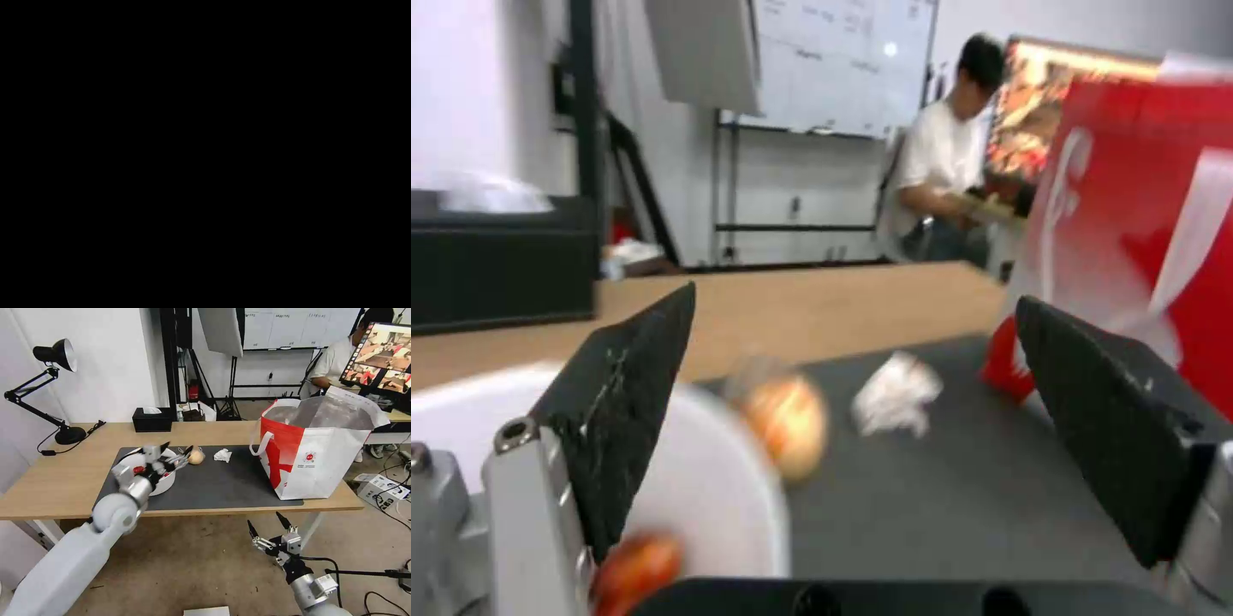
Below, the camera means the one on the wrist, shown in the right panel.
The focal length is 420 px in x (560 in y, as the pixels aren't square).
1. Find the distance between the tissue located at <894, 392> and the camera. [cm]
42.2 centimetres or so.
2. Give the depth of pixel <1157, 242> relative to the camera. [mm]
Somewhere near 314 millimetres.
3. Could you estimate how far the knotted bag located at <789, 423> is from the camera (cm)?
About 34.0 centimetres.
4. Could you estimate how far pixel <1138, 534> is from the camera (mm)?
About 81 millimetres.
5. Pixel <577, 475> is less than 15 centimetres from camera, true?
Yes
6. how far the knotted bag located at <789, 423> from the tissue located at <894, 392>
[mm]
129 millimetres
